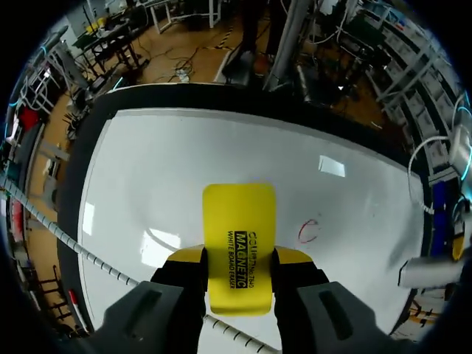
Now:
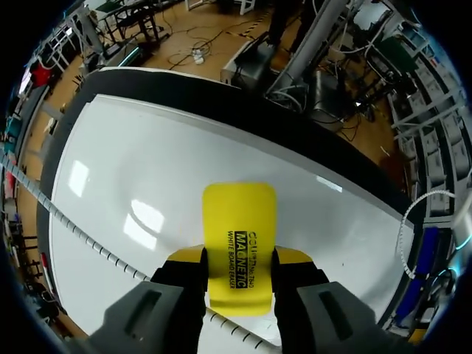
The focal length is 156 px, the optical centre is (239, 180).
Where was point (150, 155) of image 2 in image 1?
[199, 149]
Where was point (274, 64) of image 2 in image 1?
[257, 68]
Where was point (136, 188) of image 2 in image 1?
[190, 181]
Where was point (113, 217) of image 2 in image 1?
[167, 217]
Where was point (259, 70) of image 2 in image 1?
[247, 76]
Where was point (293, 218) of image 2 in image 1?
[329, 178]
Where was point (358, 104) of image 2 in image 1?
[340, 88]
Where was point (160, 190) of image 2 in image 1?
[217, 177]
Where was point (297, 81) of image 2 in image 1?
[283, 79]
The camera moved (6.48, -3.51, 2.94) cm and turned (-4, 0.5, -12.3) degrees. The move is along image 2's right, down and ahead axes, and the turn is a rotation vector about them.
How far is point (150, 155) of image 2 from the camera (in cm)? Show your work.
Match in image 1: (199, 149)
Lens distortion: too large to triangulate
Estimated depth ≈ 16.7 cm
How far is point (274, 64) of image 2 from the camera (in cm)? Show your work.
Match in image 1: (257, 68)
Lens distortion: too large to triangulate
Estimated depth ≈ 110.6 cm
